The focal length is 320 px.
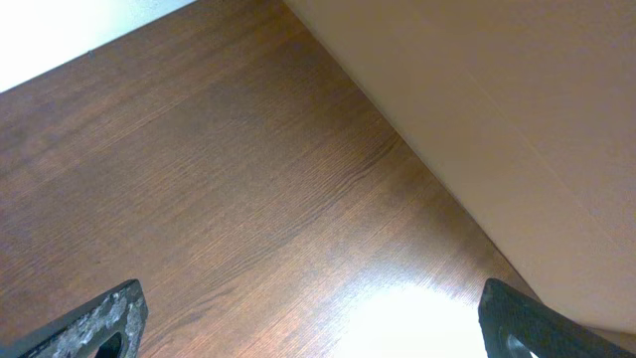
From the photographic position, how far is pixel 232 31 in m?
0.555

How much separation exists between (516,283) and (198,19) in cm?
70.3

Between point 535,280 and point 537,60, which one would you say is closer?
point 537,60

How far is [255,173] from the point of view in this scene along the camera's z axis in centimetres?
49.8

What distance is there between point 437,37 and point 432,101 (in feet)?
0.312

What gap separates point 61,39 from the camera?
0.444 metres

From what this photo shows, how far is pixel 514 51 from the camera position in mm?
332

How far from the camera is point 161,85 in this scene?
50.3 centimetres

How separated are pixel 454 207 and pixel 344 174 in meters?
0.202

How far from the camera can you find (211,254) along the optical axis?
454mm

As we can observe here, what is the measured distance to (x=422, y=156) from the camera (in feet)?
1.814

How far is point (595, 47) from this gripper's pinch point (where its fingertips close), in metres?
0.339

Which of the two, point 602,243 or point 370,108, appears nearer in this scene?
point 602,243

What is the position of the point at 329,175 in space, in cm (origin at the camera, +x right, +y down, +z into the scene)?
(2.3, -0.4, 52.3)

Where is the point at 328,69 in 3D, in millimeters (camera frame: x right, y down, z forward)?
(24, -194, 576)

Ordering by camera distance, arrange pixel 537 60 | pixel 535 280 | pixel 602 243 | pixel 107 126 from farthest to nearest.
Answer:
pixel 535 280
pixel 107 126
pixel 602 243
pixel 537 60

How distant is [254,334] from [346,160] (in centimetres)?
29.3

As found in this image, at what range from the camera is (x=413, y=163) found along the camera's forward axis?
56.1cm

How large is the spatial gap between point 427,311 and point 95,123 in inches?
22.52

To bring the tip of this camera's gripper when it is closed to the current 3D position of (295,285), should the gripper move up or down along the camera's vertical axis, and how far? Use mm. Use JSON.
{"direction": "down", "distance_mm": 121}

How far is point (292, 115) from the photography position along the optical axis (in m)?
0.537

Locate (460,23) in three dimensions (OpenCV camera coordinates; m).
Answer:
(0.164, -0.174, 0.360)

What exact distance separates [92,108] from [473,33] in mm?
520

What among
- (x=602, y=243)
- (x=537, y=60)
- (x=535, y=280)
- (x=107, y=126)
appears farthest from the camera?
(x=535, y=280)

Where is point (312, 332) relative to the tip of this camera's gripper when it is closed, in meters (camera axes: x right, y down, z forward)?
(-0.003, 0.184, 0.359)

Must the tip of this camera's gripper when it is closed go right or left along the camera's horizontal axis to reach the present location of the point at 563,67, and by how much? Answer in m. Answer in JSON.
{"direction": "right", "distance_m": 0.238}
